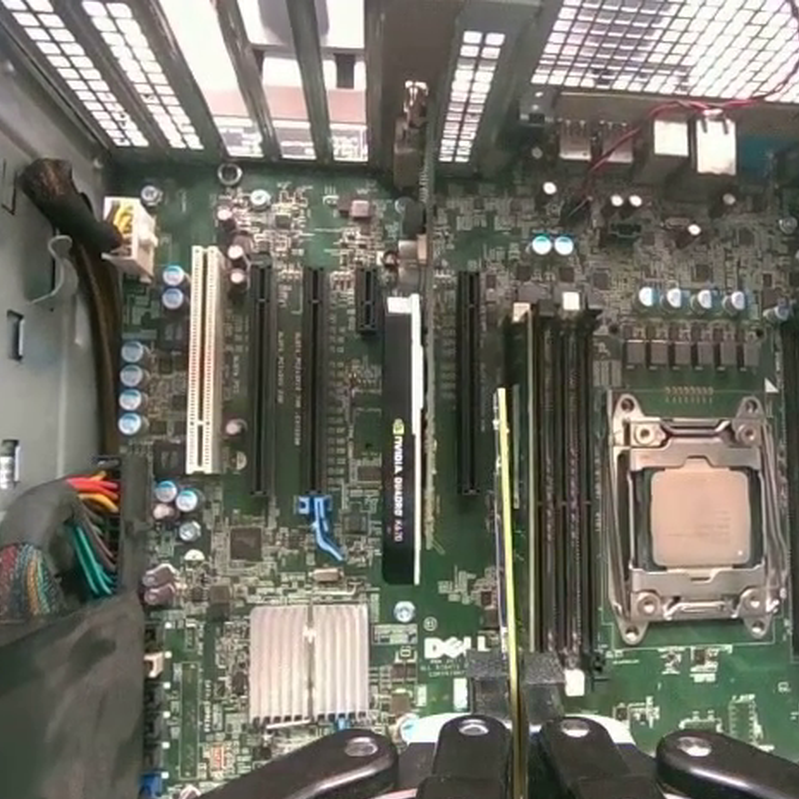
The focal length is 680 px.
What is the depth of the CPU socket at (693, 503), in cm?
28.0
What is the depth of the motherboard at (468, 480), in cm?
27.9
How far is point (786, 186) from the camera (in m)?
0.303
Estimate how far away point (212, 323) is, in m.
0.254
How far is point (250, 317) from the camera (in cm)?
26.5
